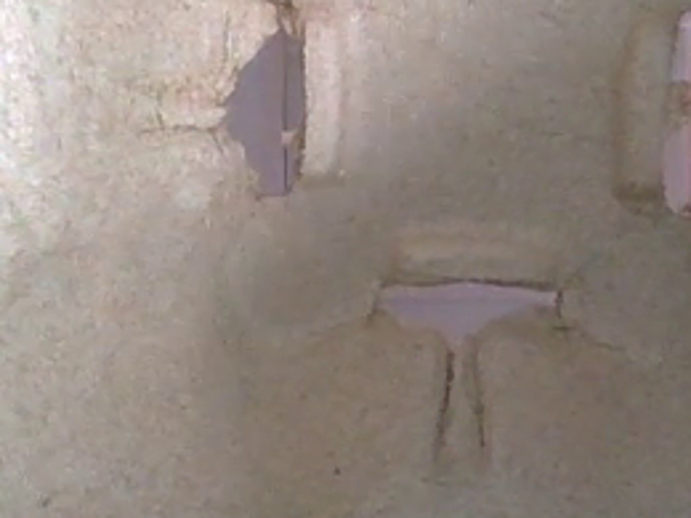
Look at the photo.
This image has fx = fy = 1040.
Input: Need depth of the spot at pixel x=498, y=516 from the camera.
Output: 3.6 in
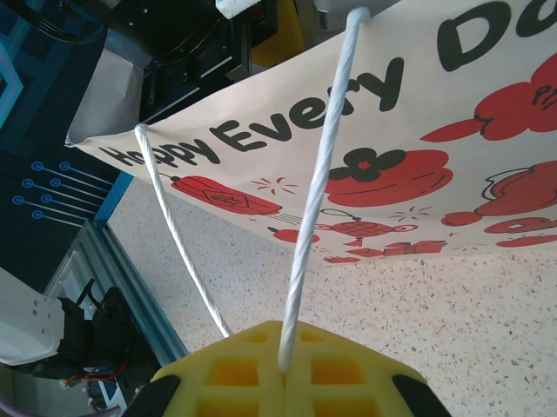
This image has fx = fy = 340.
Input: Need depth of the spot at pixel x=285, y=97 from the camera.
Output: 4.0 in
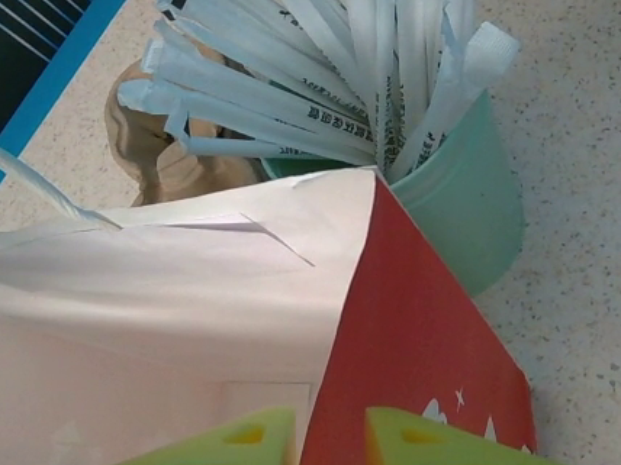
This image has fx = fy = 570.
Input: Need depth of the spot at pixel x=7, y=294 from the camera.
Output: 8.2 in
